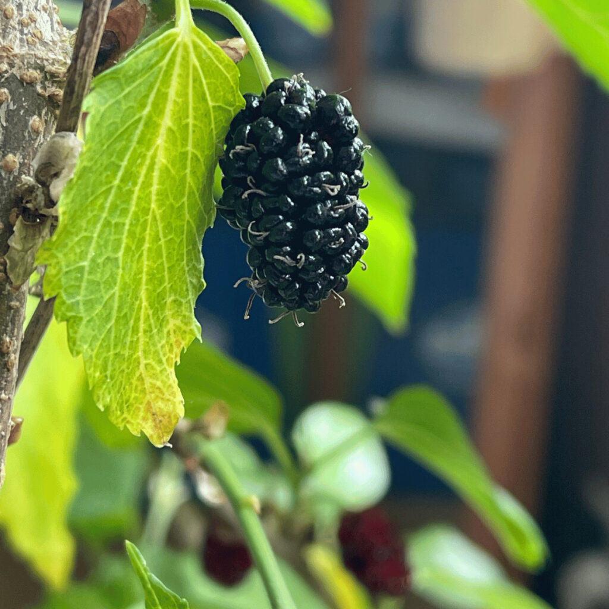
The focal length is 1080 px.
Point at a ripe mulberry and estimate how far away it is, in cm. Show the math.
Pixel: (295, 193)
Opposite edges: (289, 79), (300, 325)
Apparent size = √((300 - 289)² + (325 - 79)²) = 246 px
Real size ≈ 2.5 cm
Depth = focal length × real size / apparent size = 1080 × 2.5 / 246 = 11.0 cm
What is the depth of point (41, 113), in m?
0.104
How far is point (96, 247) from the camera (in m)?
0.102
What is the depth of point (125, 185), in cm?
10.3
